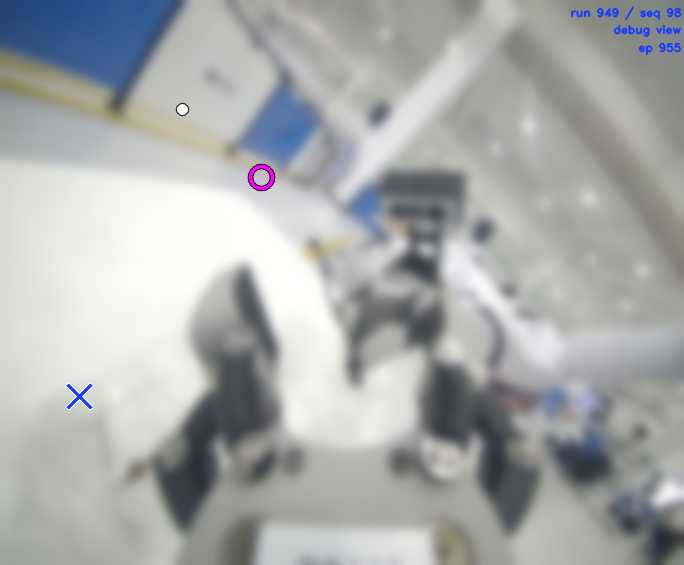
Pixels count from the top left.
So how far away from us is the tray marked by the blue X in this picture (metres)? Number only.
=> 0.17
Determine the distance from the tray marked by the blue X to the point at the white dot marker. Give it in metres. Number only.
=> 2.81
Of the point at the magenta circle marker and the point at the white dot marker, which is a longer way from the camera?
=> point at the magenta circle marker
